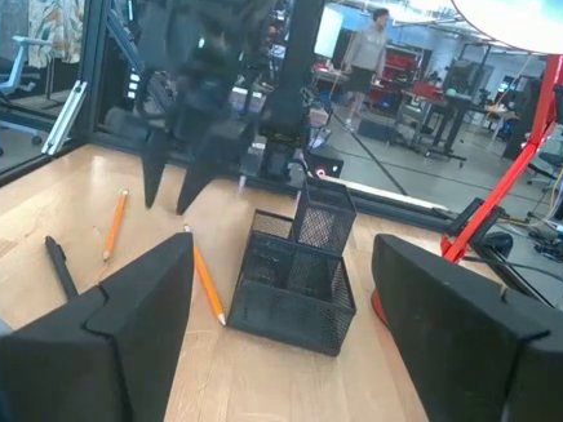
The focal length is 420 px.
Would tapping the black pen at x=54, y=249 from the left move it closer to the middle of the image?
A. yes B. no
A.
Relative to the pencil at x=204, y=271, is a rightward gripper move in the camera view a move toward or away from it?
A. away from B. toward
A.
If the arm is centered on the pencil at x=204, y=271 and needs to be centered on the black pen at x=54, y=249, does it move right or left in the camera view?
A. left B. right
A.
